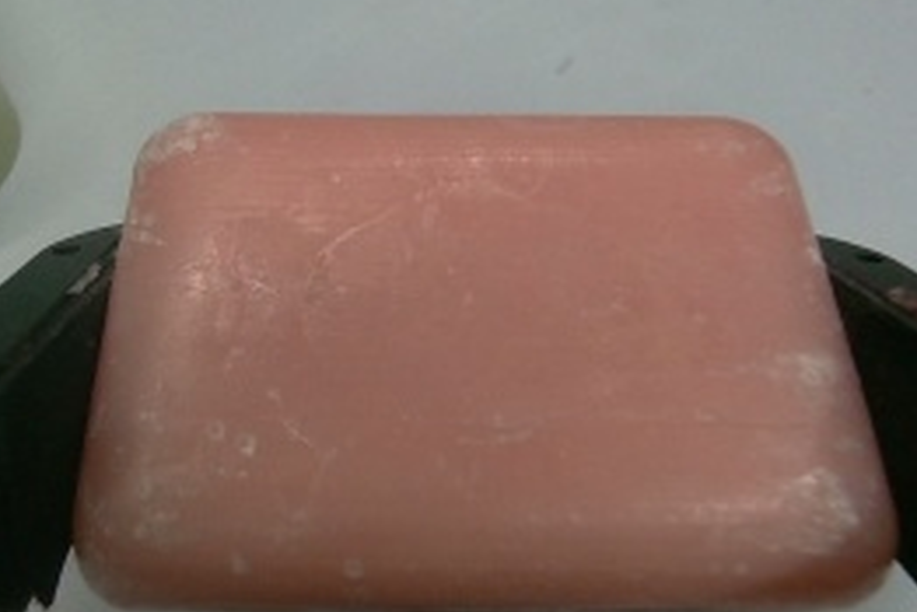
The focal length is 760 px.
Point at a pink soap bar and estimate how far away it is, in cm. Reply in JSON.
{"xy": [477, 389], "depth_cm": 6.5}
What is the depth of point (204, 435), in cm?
6.4
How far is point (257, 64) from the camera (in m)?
0.17
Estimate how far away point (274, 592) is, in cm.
6.1
